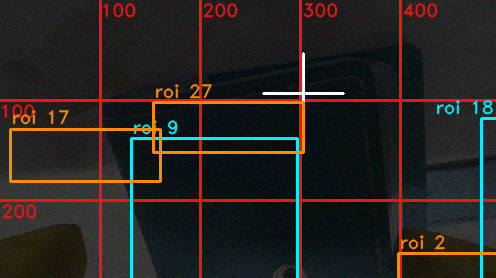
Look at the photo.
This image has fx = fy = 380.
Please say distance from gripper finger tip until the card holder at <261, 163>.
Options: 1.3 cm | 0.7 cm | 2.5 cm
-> 2.5 cm
